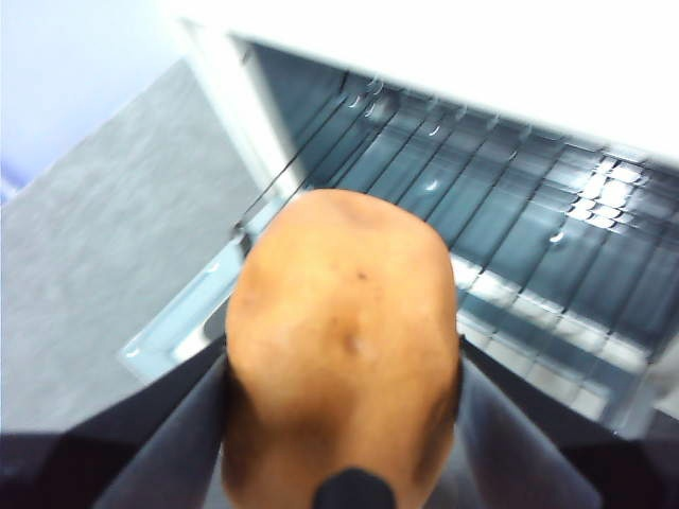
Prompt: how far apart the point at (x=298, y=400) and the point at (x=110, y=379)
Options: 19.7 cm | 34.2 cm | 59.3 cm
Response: 34.2 cm

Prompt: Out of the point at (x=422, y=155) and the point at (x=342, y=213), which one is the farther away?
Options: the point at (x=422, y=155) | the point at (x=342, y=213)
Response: the point at (x=422, y=155)

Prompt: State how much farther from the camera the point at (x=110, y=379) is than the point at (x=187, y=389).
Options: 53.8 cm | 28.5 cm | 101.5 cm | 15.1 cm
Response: 28.5 cm

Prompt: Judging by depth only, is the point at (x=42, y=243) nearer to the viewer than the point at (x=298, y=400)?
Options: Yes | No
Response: No

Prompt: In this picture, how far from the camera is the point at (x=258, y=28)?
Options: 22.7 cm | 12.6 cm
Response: 22.7 cm

